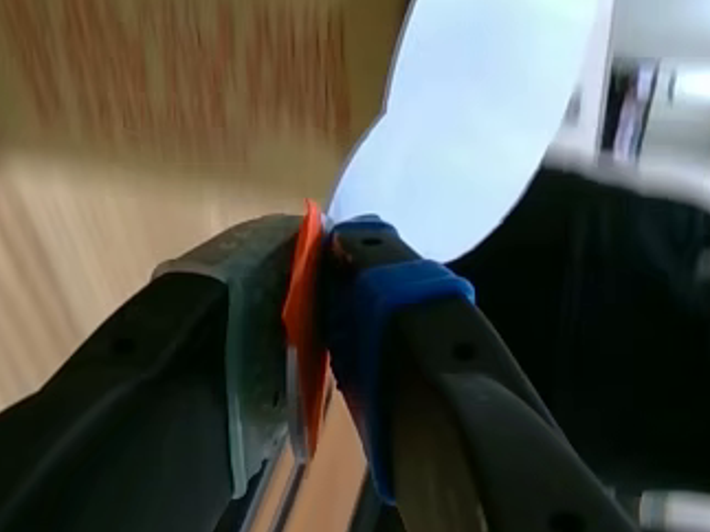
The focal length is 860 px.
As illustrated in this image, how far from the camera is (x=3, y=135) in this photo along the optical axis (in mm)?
191

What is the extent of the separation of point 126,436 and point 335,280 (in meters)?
0.042

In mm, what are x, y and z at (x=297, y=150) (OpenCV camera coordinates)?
(-11, -22, 161)

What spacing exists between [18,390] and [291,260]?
13.9 centimetres

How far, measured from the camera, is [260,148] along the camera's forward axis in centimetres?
16.5

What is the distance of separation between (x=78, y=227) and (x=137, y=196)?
2.9 centimetres

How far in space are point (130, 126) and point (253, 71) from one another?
36mm

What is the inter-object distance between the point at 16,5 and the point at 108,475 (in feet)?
0.380

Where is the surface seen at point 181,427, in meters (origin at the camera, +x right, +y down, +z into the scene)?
(-0.017, 0.016, 0.088)

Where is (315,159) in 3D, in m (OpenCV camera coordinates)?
(-0.007, -0.020, 0.161)

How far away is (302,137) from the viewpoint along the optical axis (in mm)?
158

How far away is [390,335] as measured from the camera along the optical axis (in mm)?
95

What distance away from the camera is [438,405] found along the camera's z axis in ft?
0.262

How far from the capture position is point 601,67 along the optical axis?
2449mm

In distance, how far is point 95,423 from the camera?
75 millimetres

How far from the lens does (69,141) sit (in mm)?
185

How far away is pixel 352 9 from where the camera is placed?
0.135m
